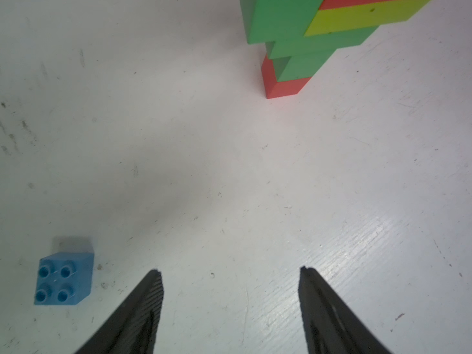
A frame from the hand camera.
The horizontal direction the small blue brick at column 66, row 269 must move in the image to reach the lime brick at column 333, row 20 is right.
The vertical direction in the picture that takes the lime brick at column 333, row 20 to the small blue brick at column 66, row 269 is down.
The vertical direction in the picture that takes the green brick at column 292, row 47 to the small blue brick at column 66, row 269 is down.
